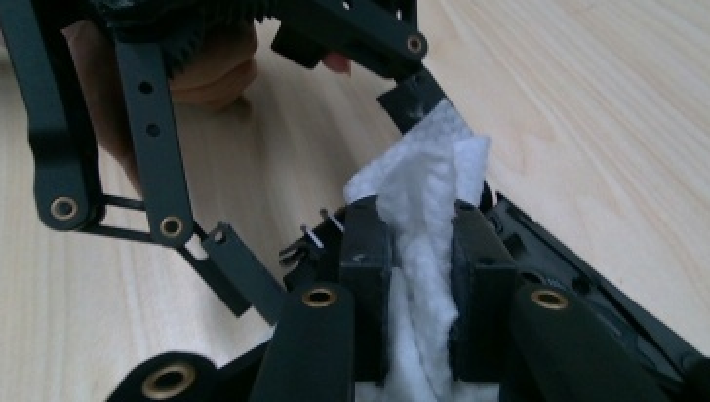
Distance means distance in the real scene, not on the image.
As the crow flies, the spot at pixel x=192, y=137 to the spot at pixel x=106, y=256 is 6 centimetres.
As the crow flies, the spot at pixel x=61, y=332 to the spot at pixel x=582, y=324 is 16 centimetres.
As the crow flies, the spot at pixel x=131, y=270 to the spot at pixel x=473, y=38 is 19 centimetres.
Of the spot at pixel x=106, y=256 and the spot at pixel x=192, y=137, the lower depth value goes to the spot at pixel x=106, y=256.
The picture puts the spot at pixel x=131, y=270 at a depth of 16 centimetres.
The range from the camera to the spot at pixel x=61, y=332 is 15 centimetres.
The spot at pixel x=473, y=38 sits 22 centimetres from the camera.
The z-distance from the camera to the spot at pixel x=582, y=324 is 6 centimetres.
